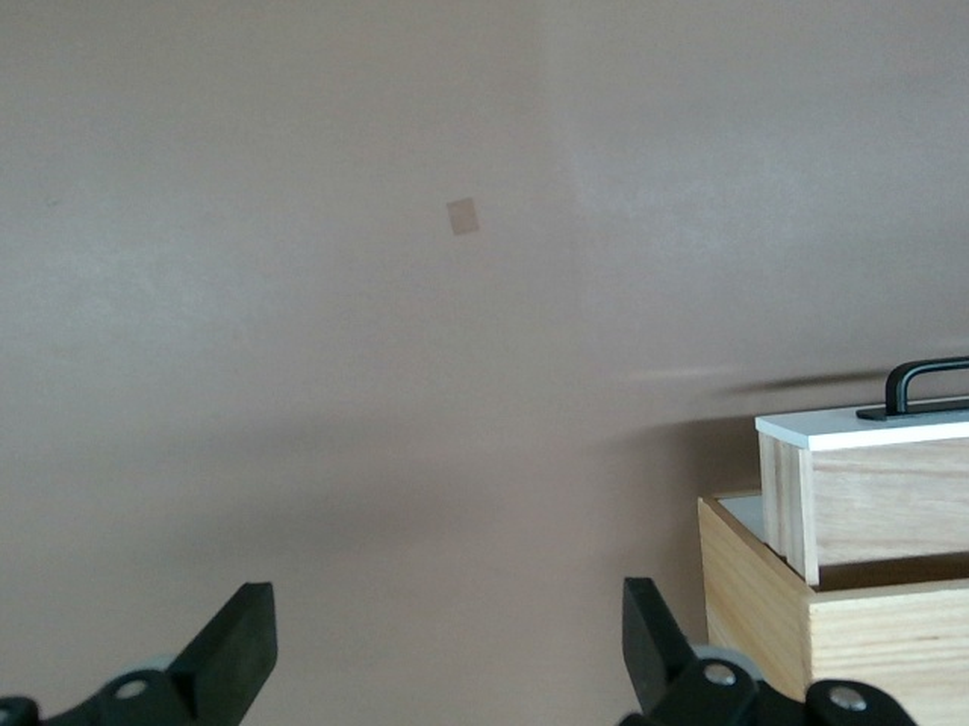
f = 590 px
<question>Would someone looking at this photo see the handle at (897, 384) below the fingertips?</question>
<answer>no</answer>
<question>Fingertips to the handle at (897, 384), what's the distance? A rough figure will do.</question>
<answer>350 mm</answer>
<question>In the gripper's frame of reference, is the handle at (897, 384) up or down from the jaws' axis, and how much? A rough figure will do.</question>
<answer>up 34 mm</answer>
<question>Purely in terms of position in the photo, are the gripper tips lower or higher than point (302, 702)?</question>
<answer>higher</answer>
